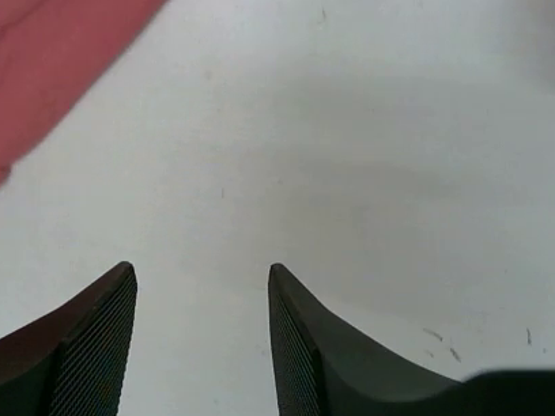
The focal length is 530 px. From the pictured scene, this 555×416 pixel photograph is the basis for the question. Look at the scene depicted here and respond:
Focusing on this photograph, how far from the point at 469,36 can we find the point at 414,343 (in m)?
0.201

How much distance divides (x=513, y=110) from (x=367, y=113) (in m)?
0.076

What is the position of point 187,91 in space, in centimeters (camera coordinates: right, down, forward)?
(-5.4, -6.9, 31.3)

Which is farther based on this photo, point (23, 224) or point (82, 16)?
point (23, 224)

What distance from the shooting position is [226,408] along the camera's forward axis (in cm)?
42.1

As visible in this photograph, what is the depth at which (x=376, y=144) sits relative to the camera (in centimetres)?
31.5

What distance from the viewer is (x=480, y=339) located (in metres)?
0.364

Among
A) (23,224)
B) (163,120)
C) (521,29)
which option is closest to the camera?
(521,29)

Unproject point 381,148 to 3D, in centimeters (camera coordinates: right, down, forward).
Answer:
(5.9, -3.4, 31.5)

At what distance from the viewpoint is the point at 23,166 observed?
1.139 feet

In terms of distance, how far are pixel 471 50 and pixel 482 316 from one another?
0.555ft

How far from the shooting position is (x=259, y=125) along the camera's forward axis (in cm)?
31.7

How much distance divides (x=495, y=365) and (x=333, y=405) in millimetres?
348

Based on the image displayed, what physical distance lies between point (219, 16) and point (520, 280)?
24.0 centimetres

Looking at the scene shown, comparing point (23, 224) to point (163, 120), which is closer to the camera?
point (163, 120)

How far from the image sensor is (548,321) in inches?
13.88

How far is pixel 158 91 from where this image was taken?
1.031 ft

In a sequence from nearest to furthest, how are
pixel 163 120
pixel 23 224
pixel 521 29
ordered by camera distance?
pixel 521 29 < pixel 163 120 < pixel 23 224

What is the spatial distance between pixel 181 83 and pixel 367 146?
0.115 meters

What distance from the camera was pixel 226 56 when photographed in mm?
302

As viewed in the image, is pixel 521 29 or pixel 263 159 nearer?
pixel 521 29

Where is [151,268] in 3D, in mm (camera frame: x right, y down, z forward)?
(-89, 43, 369)

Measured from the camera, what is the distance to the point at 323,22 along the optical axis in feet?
0.947
